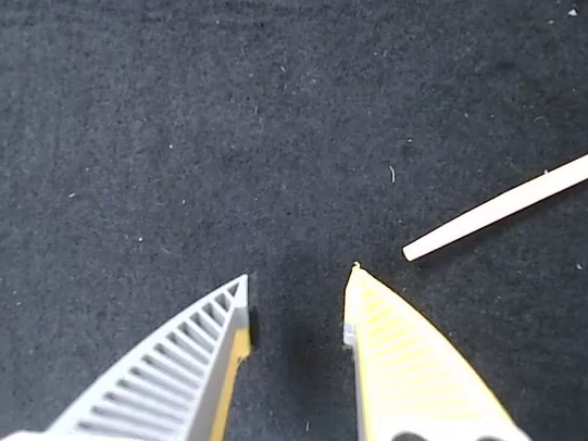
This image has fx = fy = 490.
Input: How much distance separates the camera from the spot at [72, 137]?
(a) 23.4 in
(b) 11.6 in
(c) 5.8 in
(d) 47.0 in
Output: (c) 5.8 in
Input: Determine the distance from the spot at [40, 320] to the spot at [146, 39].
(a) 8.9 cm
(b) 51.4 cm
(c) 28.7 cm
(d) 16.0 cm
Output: (a) 8.9 cm
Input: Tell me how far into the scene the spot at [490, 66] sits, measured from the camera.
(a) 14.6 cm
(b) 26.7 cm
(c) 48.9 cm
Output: (a) 14.6 cm
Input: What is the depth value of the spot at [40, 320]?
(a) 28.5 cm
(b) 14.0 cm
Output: (b) 14.0 cm
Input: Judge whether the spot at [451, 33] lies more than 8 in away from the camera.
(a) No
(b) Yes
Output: (a) No
